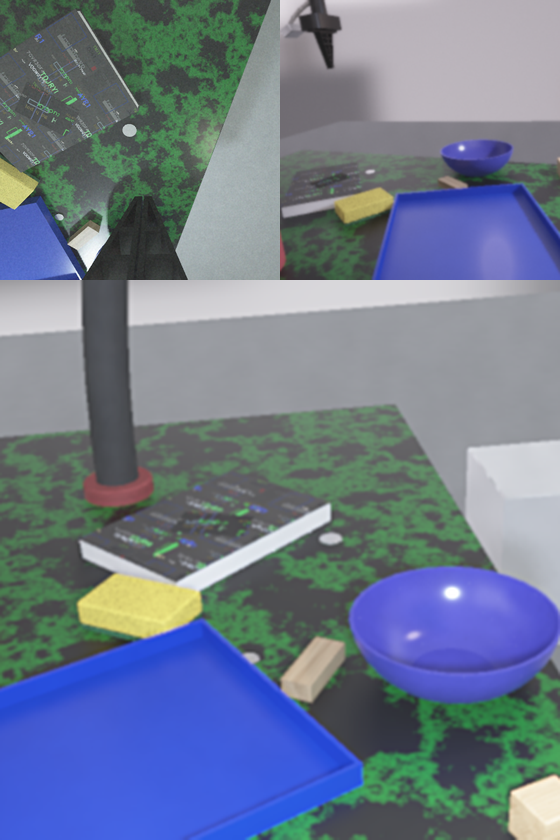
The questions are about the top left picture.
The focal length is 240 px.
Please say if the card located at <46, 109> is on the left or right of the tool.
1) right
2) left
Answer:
2
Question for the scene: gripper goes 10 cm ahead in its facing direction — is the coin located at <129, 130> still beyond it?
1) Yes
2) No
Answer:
1
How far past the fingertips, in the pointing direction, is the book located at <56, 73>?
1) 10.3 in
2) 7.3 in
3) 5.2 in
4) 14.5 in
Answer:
1
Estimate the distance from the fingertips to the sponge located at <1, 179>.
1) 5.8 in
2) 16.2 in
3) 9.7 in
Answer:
2
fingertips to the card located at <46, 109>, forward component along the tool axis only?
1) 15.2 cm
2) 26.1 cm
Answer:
2
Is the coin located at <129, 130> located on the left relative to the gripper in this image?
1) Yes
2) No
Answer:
1
